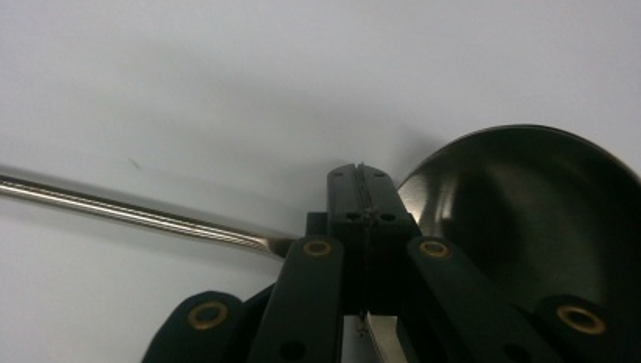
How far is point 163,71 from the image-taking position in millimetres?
123

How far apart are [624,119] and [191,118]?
0.585 ft

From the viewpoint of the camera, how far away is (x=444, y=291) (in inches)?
2.34

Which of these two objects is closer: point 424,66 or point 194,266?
point 194,266

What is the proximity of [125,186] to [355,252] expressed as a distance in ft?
0.26

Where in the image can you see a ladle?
(538,219)

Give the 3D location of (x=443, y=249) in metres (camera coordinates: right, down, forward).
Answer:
(0.026, 0.015, 0.073)

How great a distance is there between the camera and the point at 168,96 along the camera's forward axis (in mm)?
120

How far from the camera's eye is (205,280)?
10.8cm

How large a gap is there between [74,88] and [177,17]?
4.5 cm

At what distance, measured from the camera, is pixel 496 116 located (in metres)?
0.14

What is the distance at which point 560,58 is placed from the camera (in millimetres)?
151

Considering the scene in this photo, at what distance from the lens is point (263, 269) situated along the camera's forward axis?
96 mm

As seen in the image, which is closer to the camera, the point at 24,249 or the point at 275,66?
the point at 24,249

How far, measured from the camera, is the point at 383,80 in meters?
0.13

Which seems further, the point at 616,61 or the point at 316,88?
the point at 616,61

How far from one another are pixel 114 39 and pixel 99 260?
0.08m

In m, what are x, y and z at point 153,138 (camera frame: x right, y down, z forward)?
(-0.056, -0.015, 0.115)
